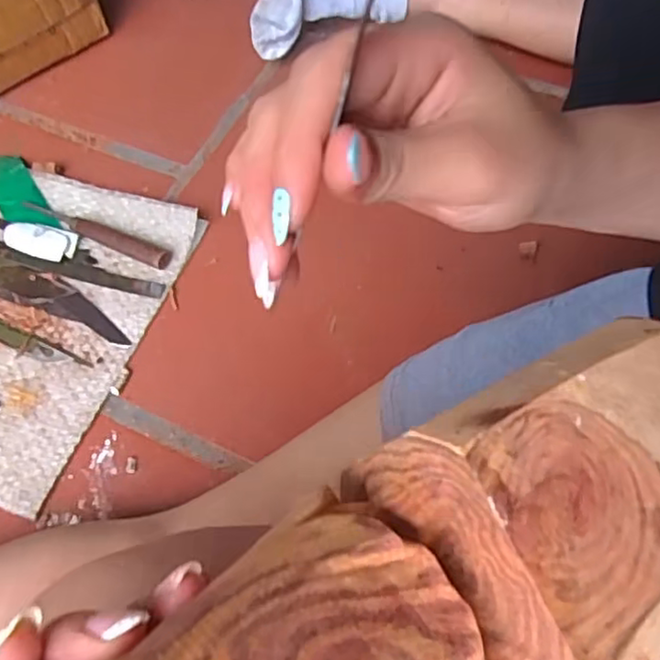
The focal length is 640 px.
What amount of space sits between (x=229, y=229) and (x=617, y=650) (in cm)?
52.6

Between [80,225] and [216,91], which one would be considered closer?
[80,225]

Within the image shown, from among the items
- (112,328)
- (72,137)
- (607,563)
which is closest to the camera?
(607,563)

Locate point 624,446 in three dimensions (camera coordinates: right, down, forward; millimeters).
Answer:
(86, 33, 185)

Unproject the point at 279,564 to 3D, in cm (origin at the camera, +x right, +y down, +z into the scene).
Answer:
(-1.2, 5.4, 15.1)

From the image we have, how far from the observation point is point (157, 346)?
576 mm

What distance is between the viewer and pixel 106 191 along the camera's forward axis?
65.9cm

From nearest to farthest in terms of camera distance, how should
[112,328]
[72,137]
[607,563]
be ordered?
[607,563] → [112,328] → [72,137]

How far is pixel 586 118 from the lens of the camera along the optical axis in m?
0.245

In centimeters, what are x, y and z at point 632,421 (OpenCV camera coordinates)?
(9.1, 2.7, 19.1)

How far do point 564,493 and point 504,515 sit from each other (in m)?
0.022

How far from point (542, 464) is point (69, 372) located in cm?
49.4

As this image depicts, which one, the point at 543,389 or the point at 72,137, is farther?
the point at 72,137

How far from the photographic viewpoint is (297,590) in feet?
0.470

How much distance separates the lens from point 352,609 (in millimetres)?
143

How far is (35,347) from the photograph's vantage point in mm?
587

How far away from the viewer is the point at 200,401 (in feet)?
1.808

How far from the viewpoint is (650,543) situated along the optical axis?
173 mm

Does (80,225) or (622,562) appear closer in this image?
(622,562)

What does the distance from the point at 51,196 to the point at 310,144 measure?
1.927 feet

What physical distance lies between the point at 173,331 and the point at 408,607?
1.533 ft

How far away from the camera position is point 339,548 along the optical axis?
0.504 feet

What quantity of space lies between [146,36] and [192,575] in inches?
31.54
